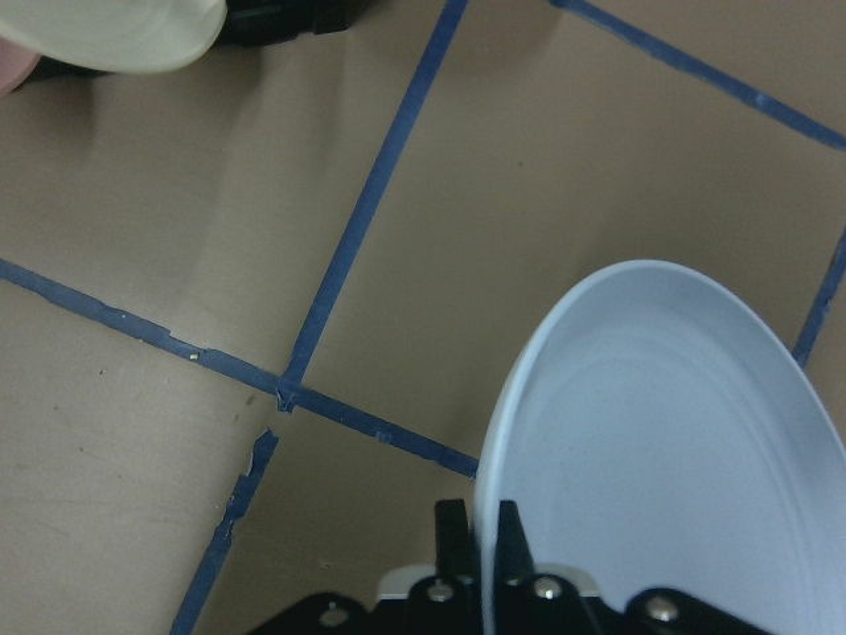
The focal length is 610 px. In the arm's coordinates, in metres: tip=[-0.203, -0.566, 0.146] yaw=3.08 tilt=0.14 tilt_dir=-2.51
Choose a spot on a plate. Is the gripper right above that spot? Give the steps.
Plate: pixel (662, 443)
Going straight down, the gripper lands at: (420, 429)
Offset right in the image ≈ 0.076 m
Offset up in the image ≈ 0.012 m (measured parallel to the ground, though from here the point appears below the landing spot)
Image right, in the arm's axes = (cos(yaw), sin(yaw)) = (cos(3.08), sin(3.08)) = (-0.998, 0.062)
Image up, in the arm's axes = (-sin(yaw), cos(yaw)) = (-0.062, -0.998)
Move = offset right × image right + offset up × image up = 0.076 × (-0.998, 0.062) + 0.012 × (-0.062, -0.998) = (-0.077, -0.007) m
New position = tip + move = (-0.203, -0.566) + (-0.077, -0.007) = (-0.280, -0.573) m
Length of the move = √((-0.077)² + (-0.007)²) = 0.077 m
Lined up (within 0.02 m)? 0.077 ≥ 0.02, so no
